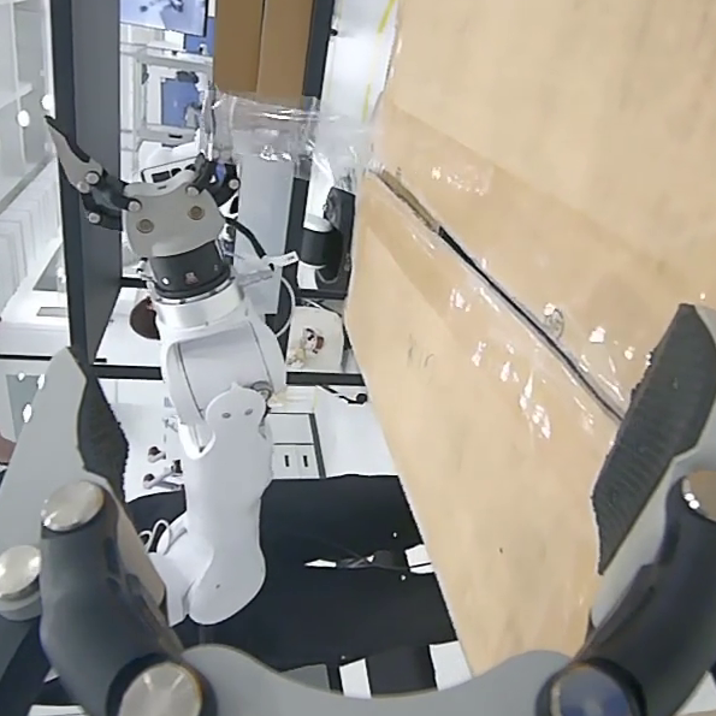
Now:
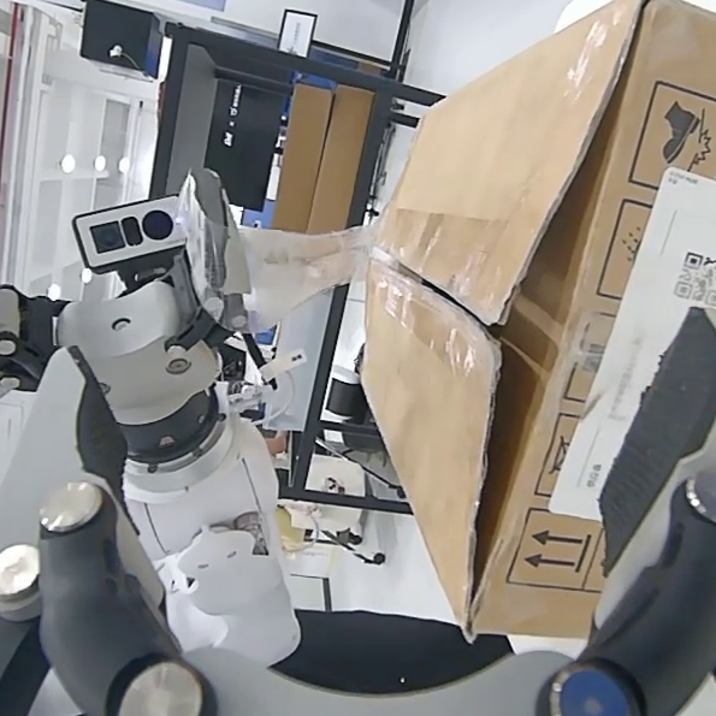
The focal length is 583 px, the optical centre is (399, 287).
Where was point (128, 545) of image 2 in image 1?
on the gripper
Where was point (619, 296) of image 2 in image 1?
out of view
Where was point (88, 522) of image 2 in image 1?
on the gripper
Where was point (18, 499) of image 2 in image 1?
on the gripper
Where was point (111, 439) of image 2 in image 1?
on the gripper
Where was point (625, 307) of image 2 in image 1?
out of view
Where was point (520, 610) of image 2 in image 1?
out of view
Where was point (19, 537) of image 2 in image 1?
on the gripper
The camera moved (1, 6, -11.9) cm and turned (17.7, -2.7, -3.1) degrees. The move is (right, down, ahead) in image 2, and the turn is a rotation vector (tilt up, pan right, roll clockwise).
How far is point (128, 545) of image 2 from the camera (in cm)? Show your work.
In image 1: it moves with the camera, so can't triangulate
Depth ≈ 7.6 cm
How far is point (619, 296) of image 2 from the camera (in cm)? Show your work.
In image 1: out of view, so can't triangulate
Depth ≈ 20.1 cm
